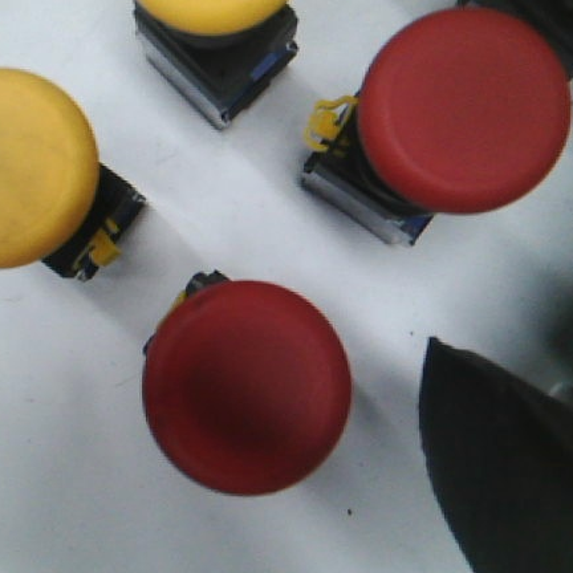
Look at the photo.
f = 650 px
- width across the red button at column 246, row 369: 38 mm.
